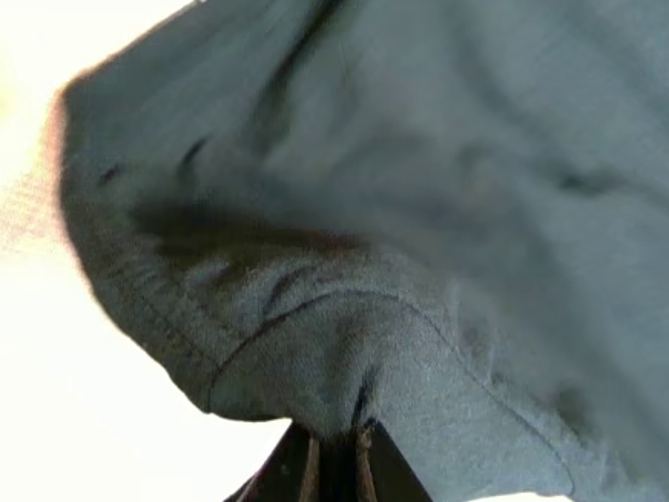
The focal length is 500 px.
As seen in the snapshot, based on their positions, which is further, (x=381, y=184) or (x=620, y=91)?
(x=620, y=91)

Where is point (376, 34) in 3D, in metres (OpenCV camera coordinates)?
(0.020, -0.100, 0.230)

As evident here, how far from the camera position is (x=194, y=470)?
261 millimetres

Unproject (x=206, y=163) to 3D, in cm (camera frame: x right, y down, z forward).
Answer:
(-5.7, -3.9, 22.6)

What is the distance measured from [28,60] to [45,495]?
0.197 metres

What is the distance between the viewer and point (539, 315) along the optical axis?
0.942 feet

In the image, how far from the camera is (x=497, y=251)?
0.273 m

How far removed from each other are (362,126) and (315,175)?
0.033 metres

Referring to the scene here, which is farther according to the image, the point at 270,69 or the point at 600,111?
the point at 600,111

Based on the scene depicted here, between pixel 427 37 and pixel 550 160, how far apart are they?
0.314 ft

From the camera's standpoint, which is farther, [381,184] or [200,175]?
[381,184]

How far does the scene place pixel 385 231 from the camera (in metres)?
0.254

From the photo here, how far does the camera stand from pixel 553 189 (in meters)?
0.274

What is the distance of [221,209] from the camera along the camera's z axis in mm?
229

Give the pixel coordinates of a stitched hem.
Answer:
[180, 344]

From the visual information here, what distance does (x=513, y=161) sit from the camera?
0.265 metres

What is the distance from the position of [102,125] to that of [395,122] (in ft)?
0.430

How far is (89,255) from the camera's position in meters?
0.219
